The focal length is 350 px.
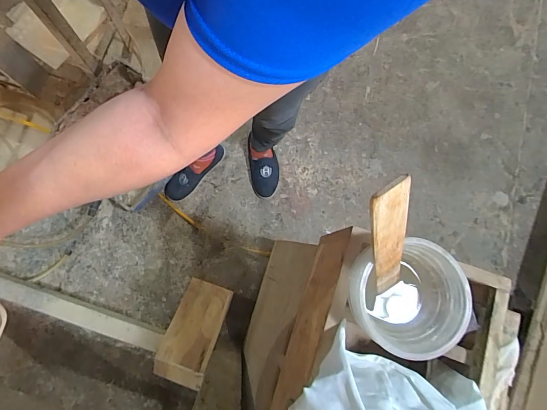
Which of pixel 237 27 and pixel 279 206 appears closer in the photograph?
pixel 237 27

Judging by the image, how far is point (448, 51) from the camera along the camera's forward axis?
1.25m

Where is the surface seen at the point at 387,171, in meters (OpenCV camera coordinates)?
(0.387, -0.121, 1.236)

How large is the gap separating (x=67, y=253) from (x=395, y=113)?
120.2 cm

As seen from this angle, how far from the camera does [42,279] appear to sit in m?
1.07

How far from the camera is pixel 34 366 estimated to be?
41.26 inches

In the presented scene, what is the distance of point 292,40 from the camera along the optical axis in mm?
168

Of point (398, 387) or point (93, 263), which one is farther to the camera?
point (93, 263)

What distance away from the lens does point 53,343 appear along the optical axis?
106.8 centimetres

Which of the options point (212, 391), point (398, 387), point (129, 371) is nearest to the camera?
point (398, 387)

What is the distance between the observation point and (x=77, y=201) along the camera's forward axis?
11.80 inches

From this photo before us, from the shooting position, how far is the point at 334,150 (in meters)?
1.23

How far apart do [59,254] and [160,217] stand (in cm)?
33.8

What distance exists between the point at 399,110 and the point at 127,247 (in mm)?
1041

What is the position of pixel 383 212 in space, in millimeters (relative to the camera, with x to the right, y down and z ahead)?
(87, 5, 291)

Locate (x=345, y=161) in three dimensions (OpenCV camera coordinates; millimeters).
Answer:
(245, -157, 1229)

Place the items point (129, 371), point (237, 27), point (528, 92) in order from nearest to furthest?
point (237, 27)
point (129, 371)
point (528, 92)

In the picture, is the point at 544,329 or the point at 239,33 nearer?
the point at 239,33

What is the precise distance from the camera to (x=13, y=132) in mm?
1138

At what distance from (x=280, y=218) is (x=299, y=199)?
0.289 ft

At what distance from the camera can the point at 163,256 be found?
1132mm

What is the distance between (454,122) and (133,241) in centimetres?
117.6

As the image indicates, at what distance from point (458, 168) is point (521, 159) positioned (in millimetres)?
224
